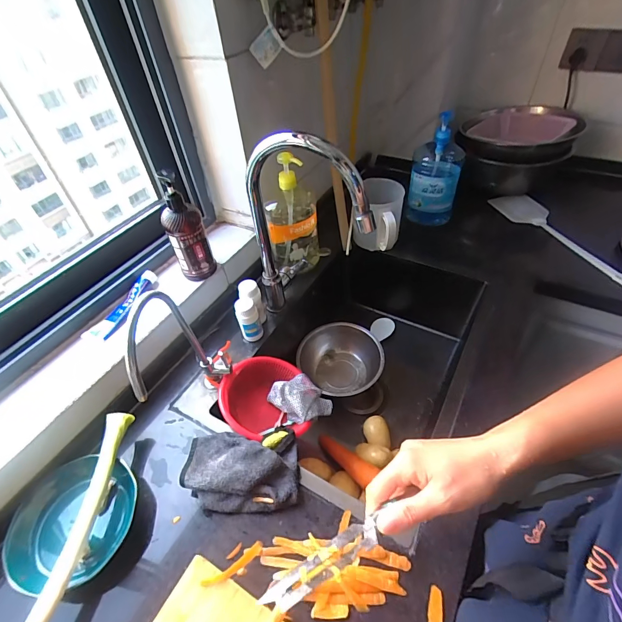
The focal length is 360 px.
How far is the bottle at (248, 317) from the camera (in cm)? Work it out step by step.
Opposite edges: (241, 298), (256, 341)
Physical size ≈ 9.2 cm
Size in the image = √((256 − 241)² + (341 − 298)²) = 46 px
Depth = focal length × physical size / size in the image = 360 × 9.2 / 46 = 72.0 cm
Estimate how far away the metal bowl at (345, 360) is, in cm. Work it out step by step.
Opposite edges: (295, 359), (385, 359)
Physical size ≈ 21.8 cm
Size in the image = 385 − 295 = 90 px
Depth = focal length × physical size / size in the image = 360 × 21.8 / 90 = 87.2 cm
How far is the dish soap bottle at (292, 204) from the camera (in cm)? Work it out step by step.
Opposite edges: (287, 151), (302, 270)
Physical size ≈ 26.6 cm
Size in the image = √((302 − 287)² + (270 − 151)²) = 120 px
Depth = focal length × physical size / size in the image = 360 × 26.6 / 120 = 79.8 cm
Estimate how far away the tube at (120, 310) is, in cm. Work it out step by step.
Opposite edges: (156, 274), (93, 339)
Physical size ≈ 17.3 cm
Size in the image = √((156 − 93)² + (339 − 274)²) = 91 px
Depth = focal length × physical size / size in the image = 360 × 17.3 / 91 = 68.4 cm
